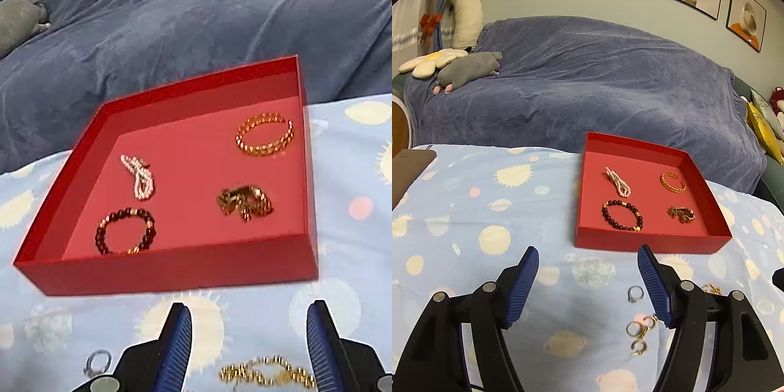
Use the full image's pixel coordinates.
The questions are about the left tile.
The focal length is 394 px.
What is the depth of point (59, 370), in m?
0.256
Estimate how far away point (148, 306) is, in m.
0.275
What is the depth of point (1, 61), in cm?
102.4
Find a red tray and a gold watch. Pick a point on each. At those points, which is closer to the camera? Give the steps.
Red tray: at (184, 270), depth ≈ 25.9 cm
Gold watch: at (244, 202), depth ≈ 31.6 cm
Compare the depths: 25.9 < 31.6
Closer to the camera: red tray
